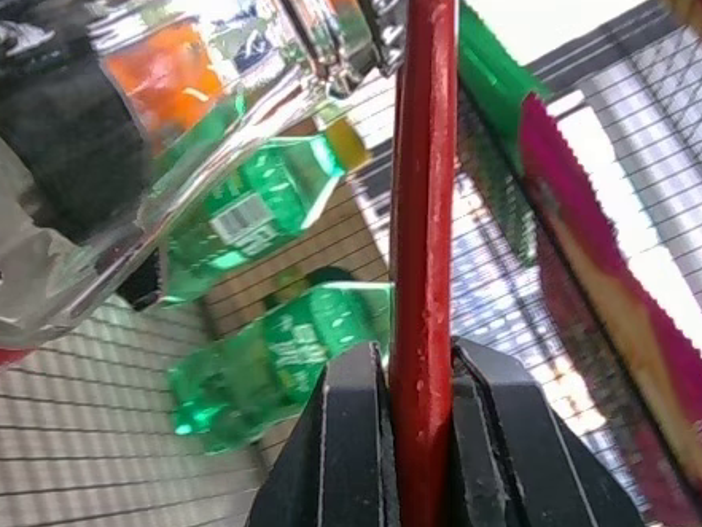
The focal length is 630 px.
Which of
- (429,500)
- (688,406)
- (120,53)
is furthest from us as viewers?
(688,406)

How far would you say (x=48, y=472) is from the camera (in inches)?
8.83

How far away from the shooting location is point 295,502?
0.206 feet

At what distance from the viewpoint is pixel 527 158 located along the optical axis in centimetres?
21.1

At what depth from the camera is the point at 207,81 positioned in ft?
0.353

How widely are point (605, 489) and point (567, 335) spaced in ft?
0.479

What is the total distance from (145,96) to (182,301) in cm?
27.0

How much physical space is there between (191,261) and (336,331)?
9.0cm

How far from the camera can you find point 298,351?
0.308 meters

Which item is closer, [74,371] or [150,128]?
[150,128]

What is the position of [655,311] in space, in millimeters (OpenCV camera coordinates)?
(85, 13, 175)

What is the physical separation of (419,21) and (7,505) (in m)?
0.201

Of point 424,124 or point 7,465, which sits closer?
point 424,124

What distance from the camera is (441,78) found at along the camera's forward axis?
82 mm

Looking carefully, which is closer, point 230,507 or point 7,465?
point 7,465

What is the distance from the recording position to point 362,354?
8.8 cm

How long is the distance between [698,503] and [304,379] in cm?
18.4

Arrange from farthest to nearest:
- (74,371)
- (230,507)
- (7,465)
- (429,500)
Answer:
(230,507) > (74,371) > (7,465) > (429,500)

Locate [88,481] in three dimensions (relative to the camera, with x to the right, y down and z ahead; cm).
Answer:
(-10.4, 8.7, 24.2)

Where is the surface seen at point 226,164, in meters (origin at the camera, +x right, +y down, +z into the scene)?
(-0.022, -0.018, 0.115)

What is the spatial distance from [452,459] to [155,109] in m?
0.073

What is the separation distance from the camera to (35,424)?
0.230 m

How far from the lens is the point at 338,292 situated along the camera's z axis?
32.8 cm
